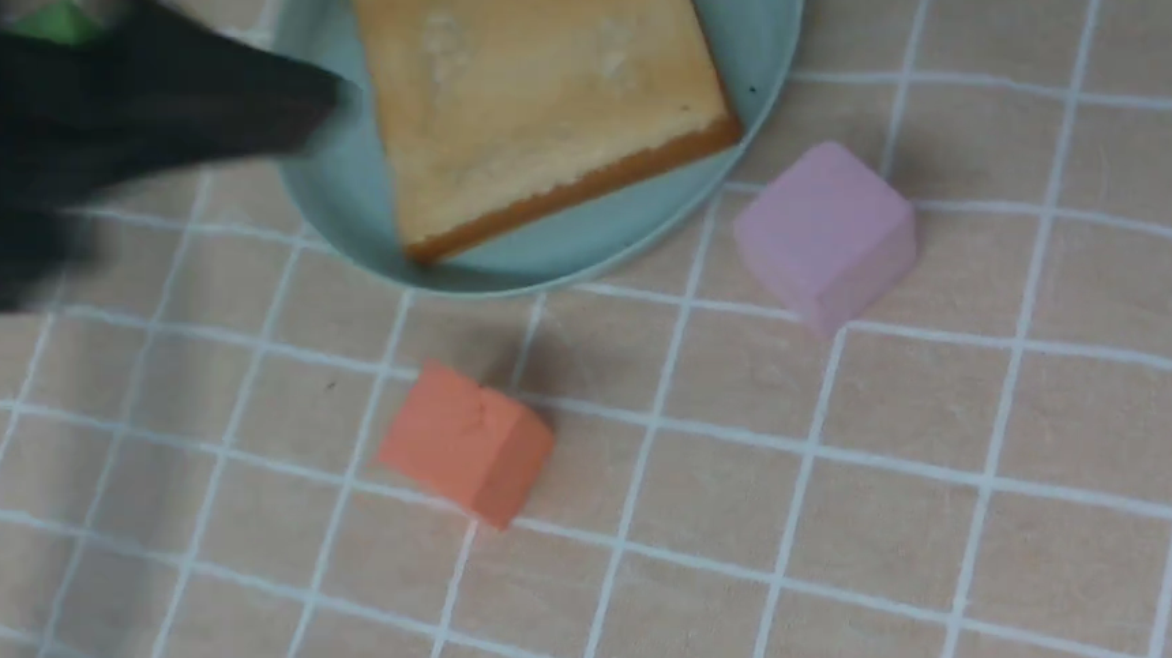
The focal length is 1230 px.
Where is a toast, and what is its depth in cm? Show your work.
Position in the image: (544, 79)
Edge pixels: (378, 125), (710, 58)
Size in pixels = √((710 - 378)² + (125 - 58)²) = 339 px
Physical size ≈ 11.3 cm
Distance = focal length × physical size / size in pixels = 1230 × 11.3 / 339 = 41.0 cm
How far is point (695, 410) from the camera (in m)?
0.376
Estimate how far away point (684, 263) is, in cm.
39.0
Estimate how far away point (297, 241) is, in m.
0.443
